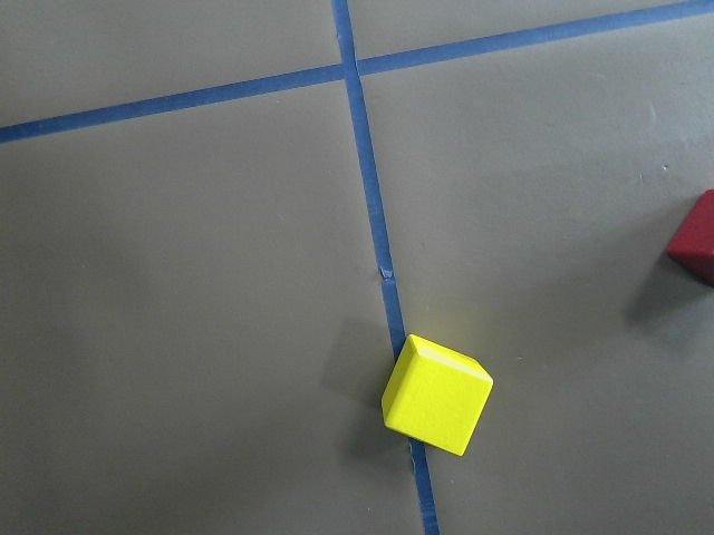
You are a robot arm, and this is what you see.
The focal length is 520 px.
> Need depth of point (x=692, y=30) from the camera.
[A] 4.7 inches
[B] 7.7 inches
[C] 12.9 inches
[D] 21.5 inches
C
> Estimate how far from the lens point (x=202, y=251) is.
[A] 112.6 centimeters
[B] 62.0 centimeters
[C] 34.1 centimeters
C
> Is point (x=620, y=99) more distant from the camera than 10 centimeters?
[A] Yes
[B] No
A
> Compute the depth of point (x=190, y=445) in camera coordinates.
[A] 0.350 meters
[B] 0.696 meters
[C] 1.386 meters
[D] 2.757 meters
A
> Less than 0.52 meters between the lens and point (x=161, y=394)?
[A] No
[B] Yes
B
